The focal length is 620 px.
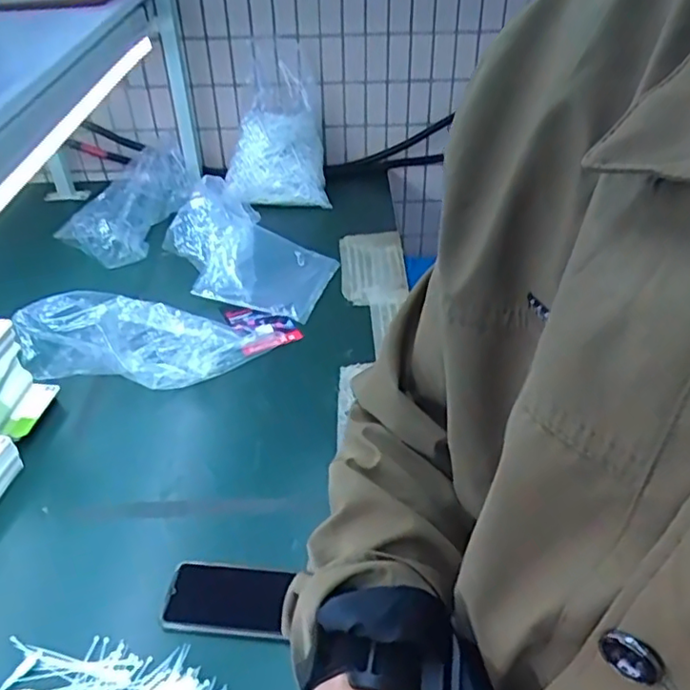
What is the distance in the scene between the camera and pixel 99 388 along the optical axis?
926mm

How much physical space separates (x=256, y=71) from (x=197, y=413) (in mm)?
673

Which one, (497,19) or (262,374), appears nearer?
(262,374)

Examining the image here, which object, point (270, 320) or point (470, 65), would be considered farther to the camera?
point (470, 65)

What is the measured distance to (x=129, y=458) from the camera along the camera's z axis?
83.3 cm

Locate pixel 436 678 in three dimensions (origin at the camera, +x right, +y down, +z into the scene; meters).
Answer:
(0.045, 0.163, 0.305)

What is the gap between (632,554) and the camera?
20.8 centimetres

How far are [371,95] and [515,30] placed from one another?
1.054 metres

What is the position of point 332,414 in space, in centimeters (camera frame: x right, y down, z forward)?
(-1.9, 10.0, 89.9)

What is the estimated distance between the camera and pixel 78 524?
78.7 centimetres

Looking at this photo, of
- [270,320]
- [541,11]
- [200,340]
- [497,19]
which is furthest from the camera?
[497,19]

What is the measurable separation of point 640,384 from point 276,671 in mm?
551

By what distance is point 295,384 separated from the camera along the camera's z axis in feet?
3.079

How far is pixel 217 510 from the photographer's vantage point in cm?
80.7

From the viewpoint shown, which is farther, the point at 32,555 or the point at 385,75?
the point at 385,75

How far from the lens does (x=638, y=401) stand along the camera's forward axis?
0.192 meters

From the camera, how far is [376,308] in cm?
106.7

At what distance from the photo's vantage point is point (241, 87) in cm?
120.3

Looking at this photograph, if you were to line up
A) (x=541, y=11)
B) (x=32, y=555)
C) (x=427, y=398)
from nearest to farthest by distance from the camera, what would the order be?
1. (x=541, y=11)
2. (x=427, y=398)
3. (x=32, y=555)

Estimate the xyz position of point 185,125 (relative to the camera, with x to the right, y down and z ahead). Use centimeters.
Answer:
(-32.6, -44.8, 127.0)

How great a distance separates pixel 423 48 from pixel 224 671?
3.657 feet

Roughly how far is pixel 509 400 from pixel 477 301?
5.3 centimetres

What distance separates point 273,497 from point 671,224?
0.697 metres
